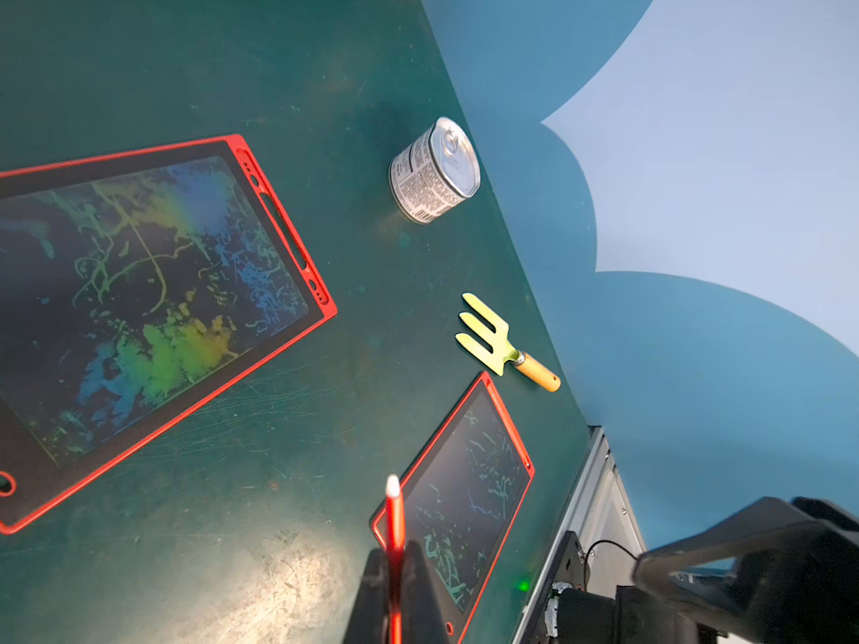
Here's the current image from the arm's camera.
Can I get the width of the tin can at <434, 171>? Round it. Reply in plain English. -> From the image, the width of the tin can at <434, 171> is estimated at 9cm.
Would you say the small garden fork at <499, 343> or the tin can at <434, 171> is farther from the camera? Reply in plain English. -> Of the small garden fork at <499, 343> and the tin can at <434, 171>, the more remote from the camera is the small garden fork.
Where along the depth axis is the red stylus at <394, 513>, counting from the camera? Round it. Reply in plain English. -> The red stylus at <394, 513> appears at a camera distance of 9cm.
